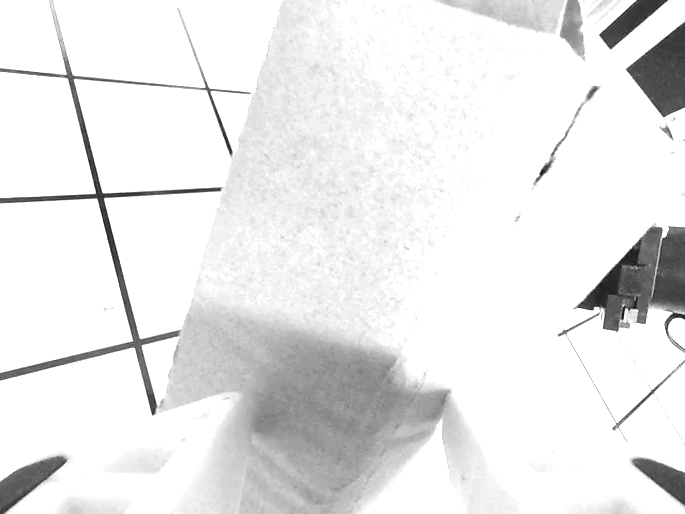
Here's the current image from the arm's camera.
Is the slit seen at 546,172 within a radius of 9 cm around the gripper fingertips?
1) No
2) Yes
2

